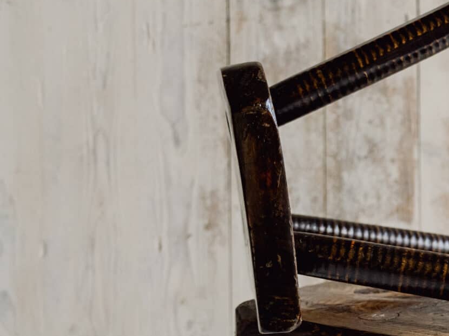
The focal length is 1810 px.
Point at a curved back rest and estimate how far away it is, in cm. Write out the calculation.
Position in the image: (263, 195)
Opposite edges: (244, 62), (283, 330)
Span in the image = √((283 - 244)² + (330 - 62)²) = 271 px
True span ≈ 20.5 cm
Distance = focal length × true span / span in the image = 1810 × 20.5 / 271 = 136.9 cm
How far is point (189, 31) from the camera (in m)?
2.03
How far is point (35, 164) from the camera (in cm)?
203.9
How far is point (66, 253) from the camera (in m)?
2.05
